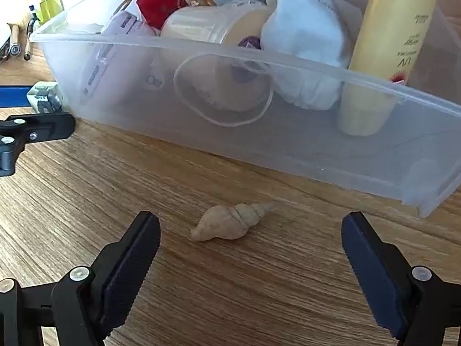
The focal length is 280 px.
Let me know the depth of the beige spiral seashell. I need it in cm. Approximately 12.9 centimeters.
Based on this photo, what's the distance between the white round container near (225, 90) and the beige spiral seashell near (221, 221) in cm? It comes to 6.0 centimeters.
